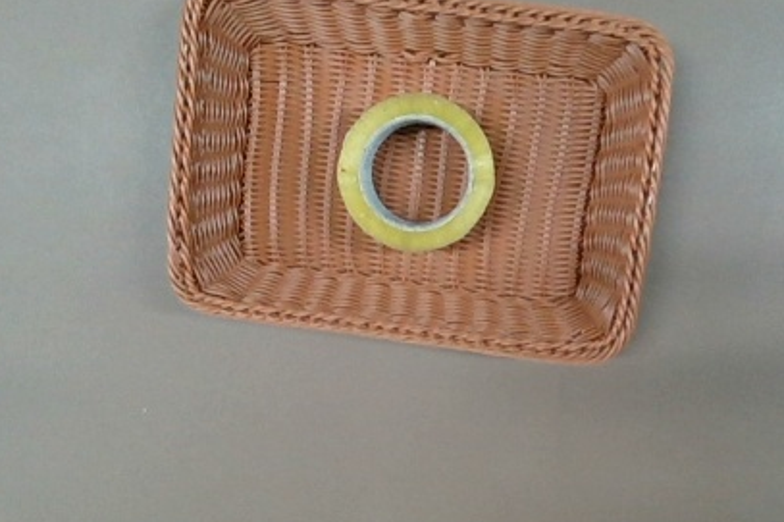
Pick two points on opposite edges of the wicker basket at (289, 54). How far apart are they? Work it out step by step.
Actual size ≈ 34.6 cm
Opposite edges: (175, 134), (656, 198)
Size in the image = √((656 - 175)² + (198 - 134)²) = 485 px
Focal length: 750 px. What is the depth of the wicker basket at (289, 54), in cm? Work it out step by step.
Depth = focal length · actual size / size in the image = 750 · 34.6 / 485 = 53.5 cm
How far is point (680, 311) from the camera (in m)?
0.60
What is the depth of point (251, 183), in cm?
59.3
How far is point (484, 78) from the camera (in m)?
0.58
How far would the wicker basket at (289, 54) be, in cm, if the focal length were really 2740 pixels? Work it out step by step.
Depth = focal length · actual size / size in the image = 2740 · 34.6 / 485 = 195.5 cm
